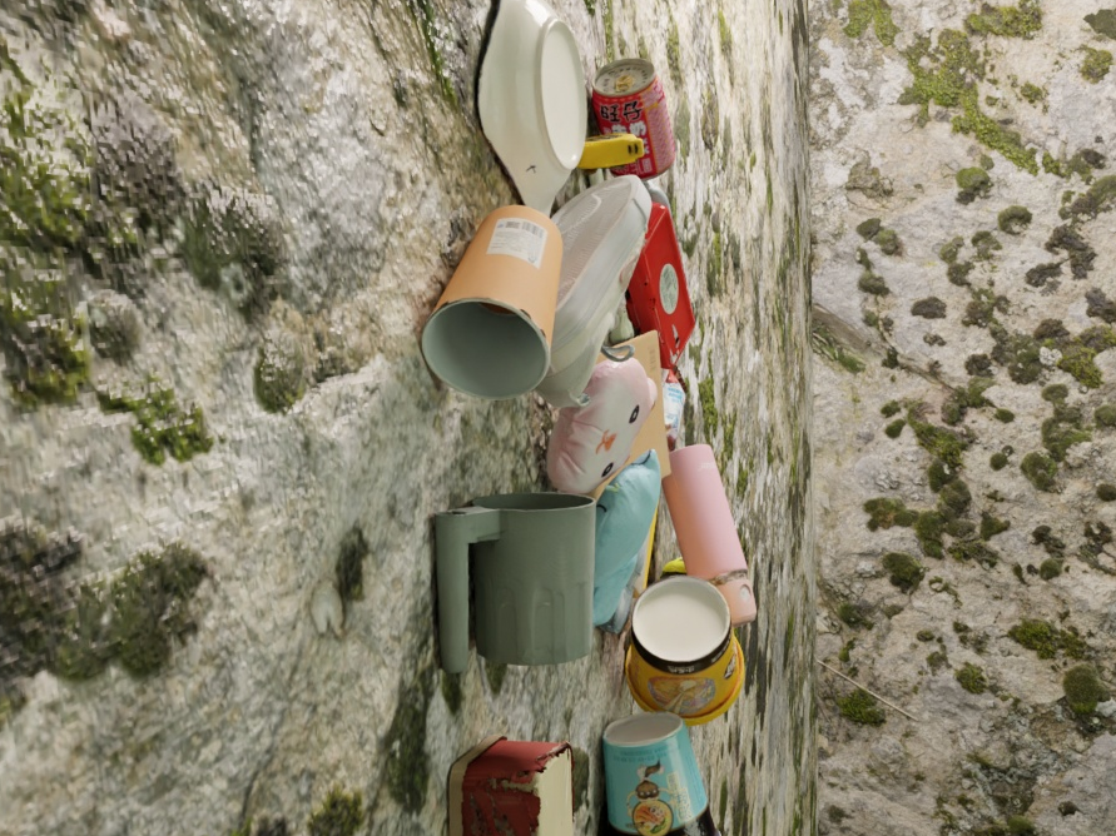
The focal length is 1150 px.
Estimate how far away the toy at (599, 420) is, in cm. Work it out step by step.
Edges: (631, 357), (565, 493)
Real size: about 12.4 cm
Size in the image = sqrt((631 - 565)^2 + (493 - 357)^2) = 151 px
Distance from the camera = focal length * real size / size in the image = 1150 * 12.4 / 151 = 94.4 cm
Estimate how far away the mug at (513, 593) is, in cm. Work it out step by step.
Edges: (516, 493), (516, 666)
Real size: about 11.3 cm
Size in the image = 666 - 493 = 173 px
Distance from the camera = focal length * real size / size in the image = 1150 * 11.3 / 173 = 75.1 cm
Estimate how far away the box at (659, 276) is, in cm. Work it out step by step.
Edges: (647, 185), (682, 353)
Real size: about 17.6 cm
Size in the image = sqrt((682 - 647)^2 + (353 - 185)^2) = 172 px
Distance from the camera = focal length * real size / size in the image = 1150 * 17.6 / 172 = 117.7 cm
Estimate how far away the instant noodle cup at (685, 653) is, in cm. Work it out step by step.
Edges: (681, 561), (681, 718)
Real size: about 15.1 cm
Size in the image = 718 - 561 = 157 px
Distance from the camera = focal length * real size / size in the image = 1150 * 15.1 / 157 = 110.6 cm
